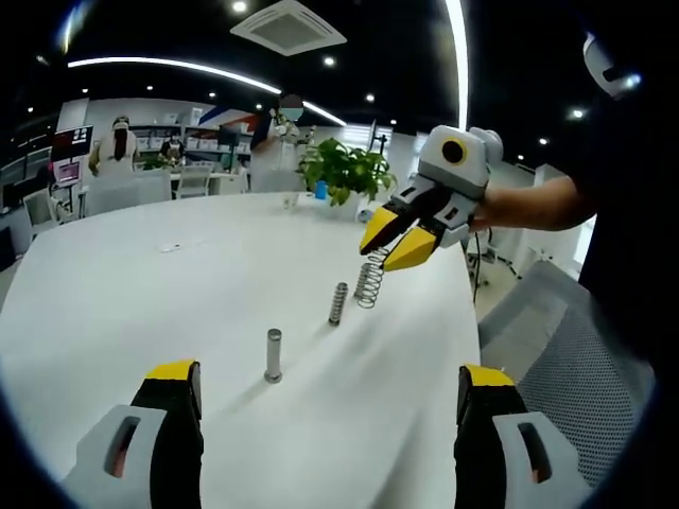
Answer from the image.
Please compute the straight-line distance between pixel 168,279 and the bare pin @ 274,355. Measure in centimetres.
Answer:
~25.1 cm.
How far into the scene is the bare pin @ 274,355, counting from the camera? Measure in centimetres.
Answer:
~17.1 cm.
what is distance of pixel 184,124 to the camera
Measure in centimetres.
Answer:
~325.3 cm.
